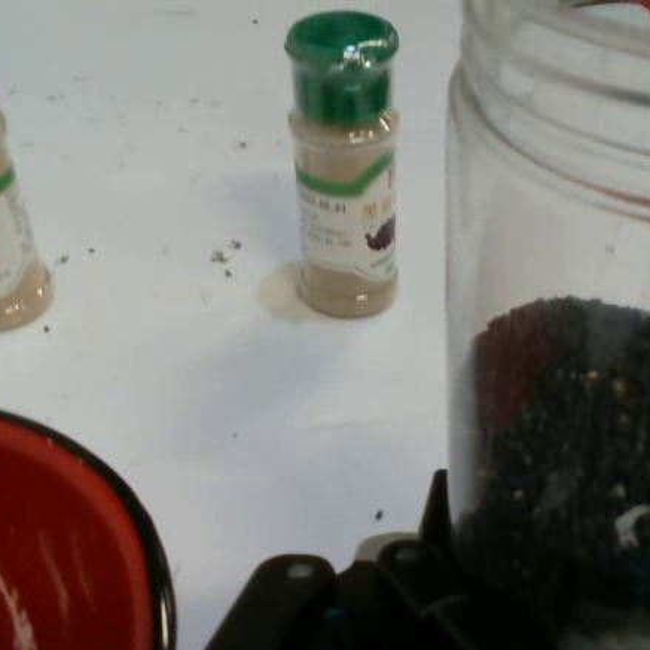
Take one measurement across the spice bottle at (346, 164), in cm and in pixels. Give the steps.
Actual size ≈ 3.4 cm
Edge pixels: (296, 164), (394, 164)
Apparent size = 394 - 296 = 98 px
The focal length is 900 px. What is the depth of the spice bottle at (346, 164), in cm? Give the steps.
Depth = focal length · actual size / apparent size = 900 · 3.4 / 98 = 31.2 cm
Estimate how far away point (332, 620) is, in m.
0.128
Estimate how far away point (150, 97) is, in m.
0.486
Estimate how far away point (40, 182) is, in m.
0.420
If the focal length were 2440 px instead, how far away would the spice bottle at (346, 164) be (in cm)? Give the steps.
Depth = focal length · actual size / apparent size = 2440 · 3.4 / 98 = 84.7 cm
